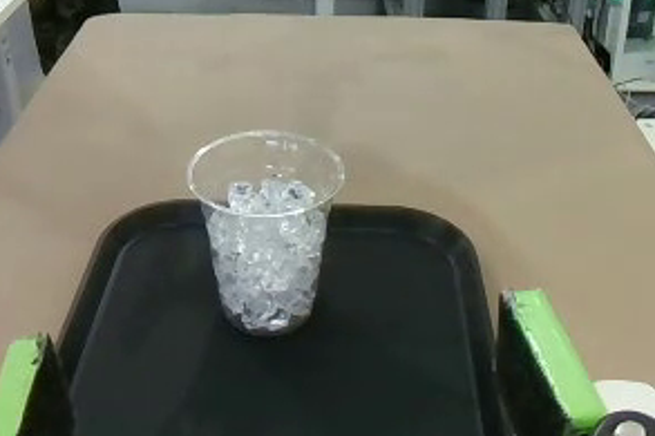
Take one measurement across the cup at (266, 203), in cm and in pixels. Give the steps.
Physical span ~ 12.8 cm
Edges: (266, 130), (266, 334)
Span in the image = 334 - 130 = 204 px
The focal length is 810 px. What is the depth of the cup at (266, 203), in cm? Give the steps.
Depth = focal length * physical span / span in the image = 810 * 12.8 / 204 = 50.8 cm
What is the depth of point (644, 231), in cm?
58.8
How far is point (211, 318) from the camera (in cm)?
50.9
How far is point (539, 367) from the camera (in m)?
0.113
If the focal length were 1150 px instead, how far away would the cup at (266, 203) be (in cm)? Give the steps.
Depth = focal length * physical span / span in the image = 1150 * 12.8 / 204 = 72.2 cm
